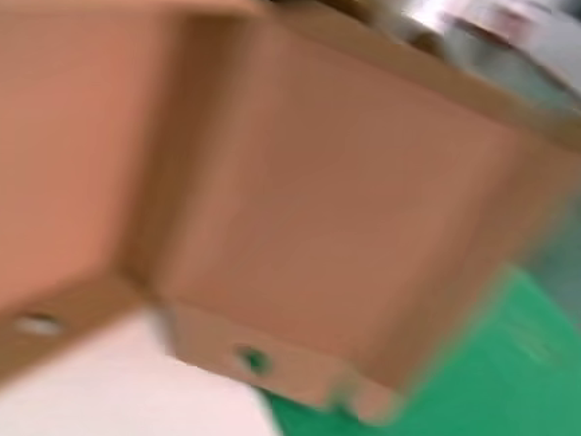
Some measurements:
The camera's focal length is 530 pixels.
Q: How much distance separates the camera from the spot at pixel (31,401)?
[A] 12.3 inches
[B] 6.3 inches
A: A
Q: Looking at this photo, what's the depth of the spot at pixel (71,275)?
[A] 7.4 inches
[B] 3.5 inches
[C] 32.5 inches
[D] 15.5 inches
A: D
Q: The paper box near (340,219): more than 30 inches from the lens or not?
[A] No
[B] Yes
A: A
Q: Which is the closer of the two, the spot at pixel (350,368) or the spot at pixel (430,112)?
[A] the spot at pixel (350,368)
[B] the spot at pixel (430,112)
A: B
Q: From the paper box near (340,219), how far is the spot at pixel (350,368)?
[A] 5.3 inches
[B] 1.3 inches
[C] 10.6 inches
[D] 2.7 inches
A: A
Q: Quick check: how far is the spot at pixel (31,401) from the spot at pixel (411,357)?
[A] 23.2 inches
[B] 10.6 inches
[C] 50.7 inches
A: B
